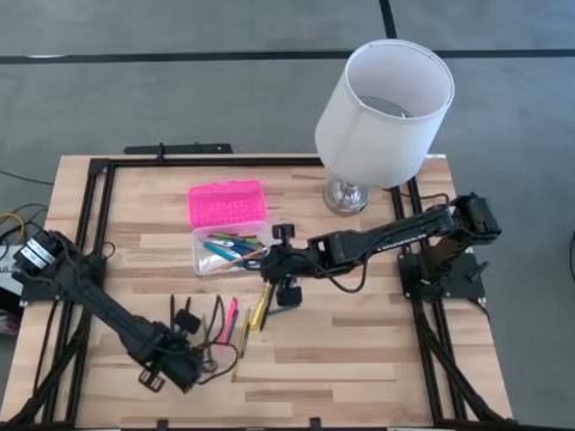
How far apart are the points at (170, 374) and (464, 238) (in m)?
0.592
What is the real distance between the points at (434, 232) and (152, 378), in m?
0.647
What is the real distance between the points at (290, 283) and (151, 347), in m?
0.335
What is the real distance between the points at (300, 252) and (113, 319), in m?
0.359
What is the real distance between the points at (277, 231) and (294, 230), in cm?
4.5
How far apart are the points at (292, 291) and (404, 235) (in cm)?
28.8
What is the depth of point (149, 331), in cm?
69.1
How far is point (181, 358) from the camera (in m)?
0.744
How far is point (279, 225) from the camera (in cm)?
86.0
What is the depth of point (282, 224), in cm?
86.5
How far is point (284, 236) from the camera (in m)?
0.863
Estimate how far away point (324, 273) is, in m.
0.730
